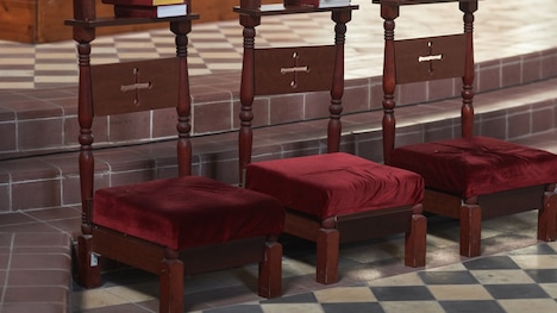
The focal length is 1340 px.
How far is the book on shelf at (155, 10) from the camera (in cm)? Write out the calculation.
Edges: (114, 12), (187, 10)
True size ≈ 26.7 cm
Size in pixels = √((187 - 114)² + (12 - 10)²) = 73 px
Depth = focal length × true size / size in pixels = 1340 × 26.7 / 73 = 490.1 cm
